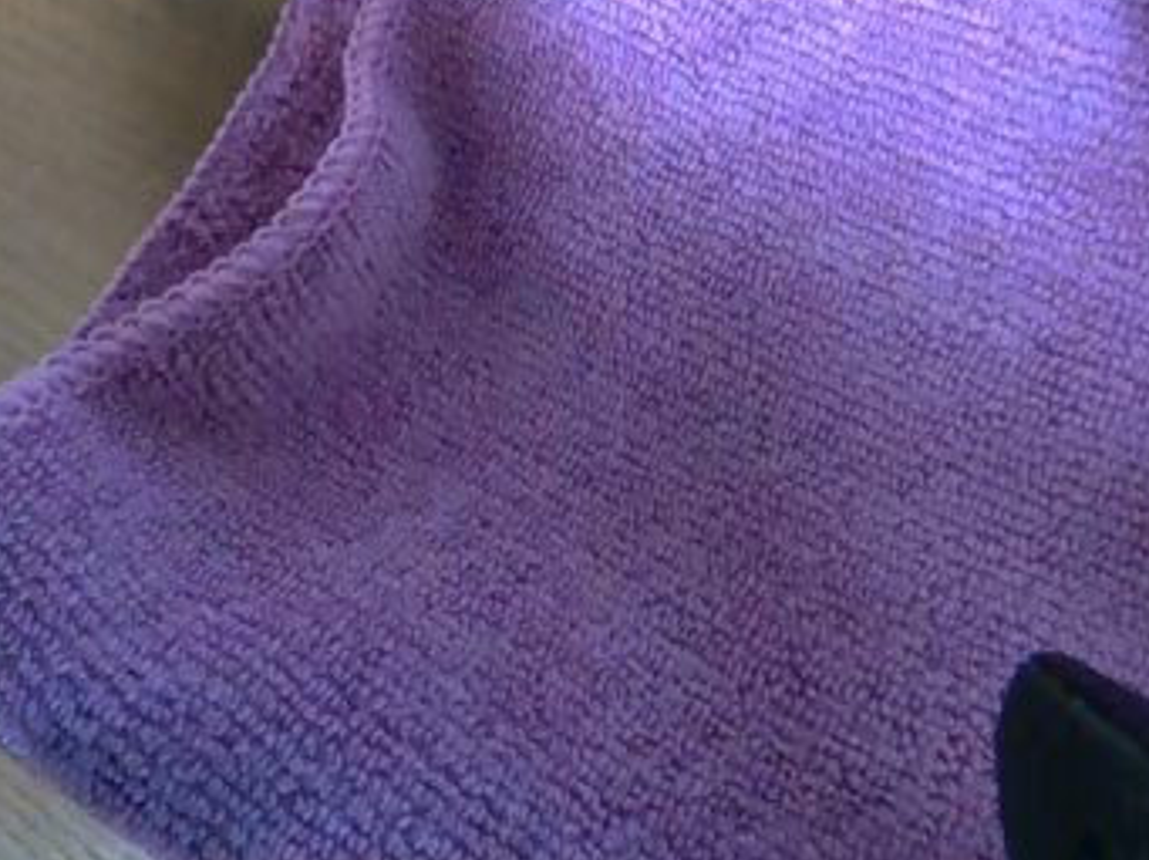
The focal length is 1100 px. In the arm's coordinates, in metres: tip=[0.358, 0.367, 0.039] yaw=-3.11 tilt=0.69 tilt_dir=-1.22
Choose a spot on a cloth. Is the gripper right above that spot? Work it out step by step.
Cloth: at (827, 291)
Spot straight below the gripper: (493, 717)
Offset right in the image: about 0.037 m
Offset up in the image: about 0.049 m
Image right, in the arm's axes = (cos(yaw), sin(yaw)) = (cos(-3.11), sin(-3.11)) = (-1.000, -0.032)
Image up, in the arm's axes = (-sin(yaw), cos(yaw)) = (0.032, -1.000)
Move = offset right * image right + offset up * image up = 0.037 * (-1.000, -0.032) + 0.049 * (0.032, -1.000) = (-0.035, -0.050) m
Target = tip + move = (0.358, 0.367) + (-0.035, -0.050) = (0.323, 0.317) m
Distance to move = sqrt((-0.035)^2 + (-0.050)^2) = 0.061 m
Lined up (within 0.02 m)? 0.061 >= 0.02, so no
